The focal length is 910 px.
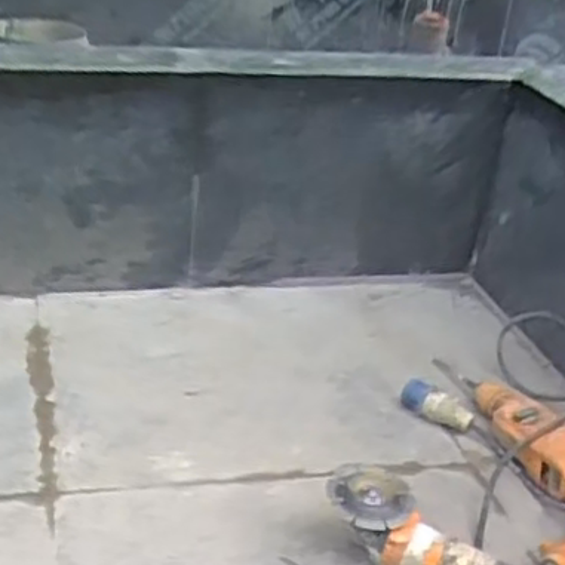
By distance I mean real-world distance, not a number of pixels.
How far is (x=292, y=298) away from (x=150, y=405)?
0.463 meters

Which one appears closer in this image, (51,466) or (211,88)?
(51,466)

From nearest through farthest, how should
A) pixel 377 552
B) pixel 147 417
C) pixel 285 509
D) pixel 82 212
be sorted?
1. pixel 377 552
2. pixel 285 509
3. pixel 147 417
4. pixel 82 212

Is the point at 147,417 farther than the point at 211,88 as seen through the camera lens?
No

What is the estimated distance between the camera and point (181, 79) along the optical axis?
1615 mm

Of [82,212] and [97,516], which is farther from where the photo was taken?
[82,212]

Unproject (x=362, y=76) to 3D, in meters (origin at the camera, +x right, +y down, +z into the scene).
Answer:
(0.144, -0.374, 1.692)

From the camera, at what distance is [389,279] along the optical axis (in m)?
1.906

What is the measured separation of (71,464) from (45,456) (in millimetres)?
45

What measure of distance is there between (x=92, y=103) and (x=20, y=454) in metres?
0.655

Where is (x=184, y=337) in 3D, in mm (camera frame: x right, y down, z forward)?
(-174, 97, 1602)

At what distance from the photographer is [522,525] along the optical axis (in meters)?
1.269

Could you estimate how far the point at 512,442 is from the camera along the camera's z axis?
4.468 ft

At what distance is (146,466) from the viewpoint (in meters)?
1.273

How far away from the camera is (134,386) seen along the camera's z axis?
1438mm

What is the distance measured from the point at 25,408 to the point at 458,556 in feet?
2.205

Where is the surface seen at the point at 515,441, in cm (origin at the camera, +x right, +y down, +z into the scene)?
(34.5, 23.6, 135.8)

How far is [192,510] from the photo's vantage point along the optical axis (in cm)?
118.3

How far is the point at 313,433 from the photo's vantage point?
1387 mm

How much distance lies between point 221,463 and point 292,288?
0.576 metres

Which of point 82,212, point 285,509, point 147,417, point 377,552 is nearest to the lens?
point 377,552

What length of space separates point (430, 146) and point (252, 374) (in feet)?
2.029

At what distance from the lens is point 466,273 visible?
194.7 cm
